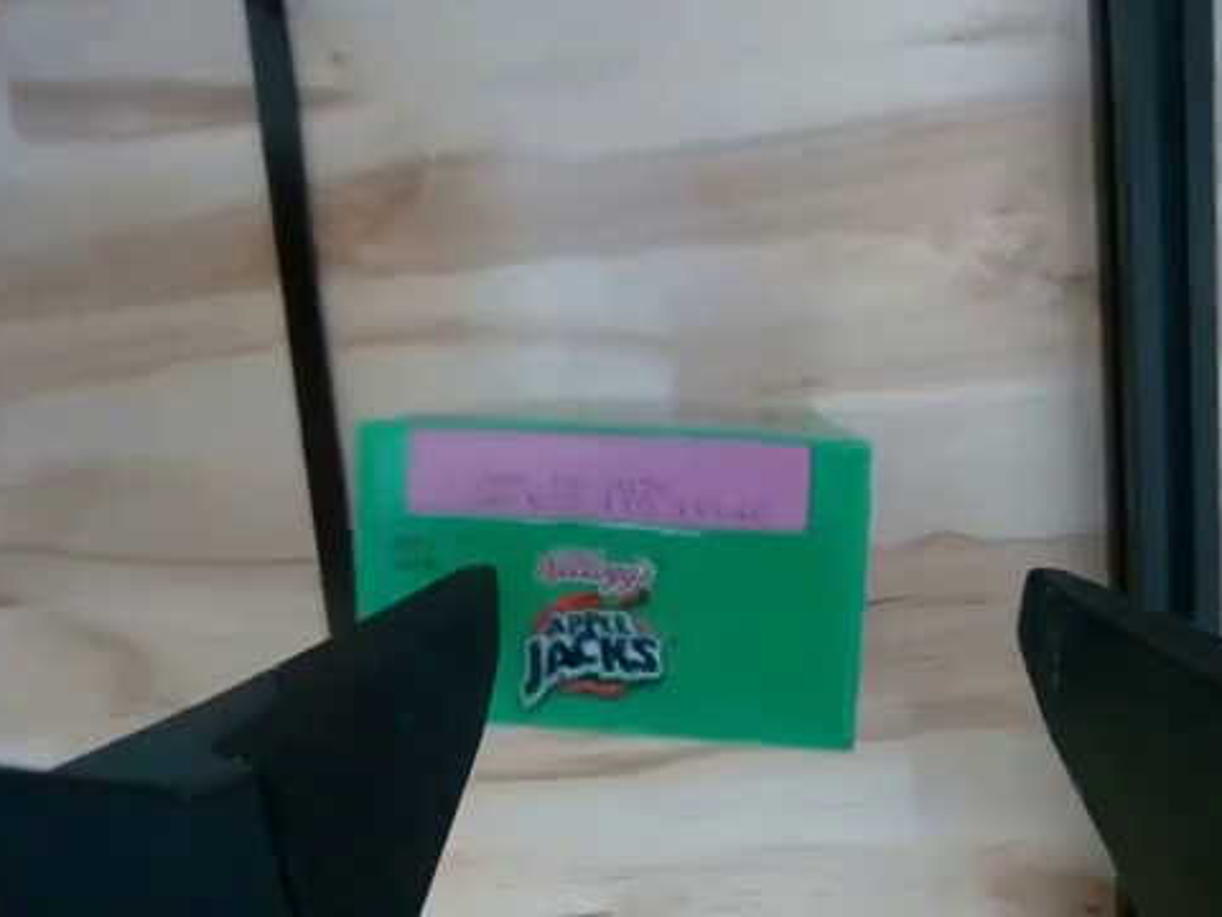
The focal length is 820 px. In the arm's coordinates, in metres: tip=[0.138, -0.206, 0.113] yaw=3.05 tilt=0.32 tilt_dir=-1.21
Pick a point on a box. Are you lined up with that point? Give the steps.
Box: at (632, 587)
Spot straight below the gripper: (768, 596)
Error right in the picture ≈ -0.019 m
Error up in the picture ≈ 0.001 m
Picture right, in the arm's axes = (cos(yaw), sin(yaw)) = (cos(3.05), sin(3.05)) = (-0.996, 0.091)
Picture up, in the arm's axes = (-sin(yaw), cos(yaw)) = (-0.091, -0.996)
Move = error right × picture right + error up × picture up = -0.019 × (-0.996, 0.091) + 0.001 × (-0.091, -0.996) = (0.019, -0.003) m
Goal = tip + move = (0.138, -0.206) + (0.019, -0.003) = (0.157, -0.209) m
Distance to move = √(0.019² + (-0.003)²) = 0.019 m
Lined up (within 0.02 m)? 0.019 < 0.02, so yes
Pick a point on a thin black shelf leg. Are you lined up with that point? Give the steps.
Thin black shelf leg: at (286, 255)
Spot straight below the gripper: (768, 596)
Error right in the picture ≈ -0.146 m
Error up in the picture ≈ 0.069 m
Picture right, in the arm's axes = (cos(yaw), sin(yaw)) = (cos(3.05), sin(3.05)) = (-0.996, 0.091)
Picture up, in the arm's axes = (-sin(yaw), cos(yaw)) = (-0.091, -0.996)
Move = error right × picture right + error up × picture up = -0.146 × (-0.996, 0.091) + 0.069 × (-0.091, -0.996) = (0.139, -0.082) m
Goal = tip + move = (0.138, -0.206) + (0.139, -0.082) = (0.277, -0.288) m
Distance to move = √(0.139² + (-0.082)²) = 0.161 m
Lined up (within 0.02 m)? 0.161 ≥ 0.02, so no
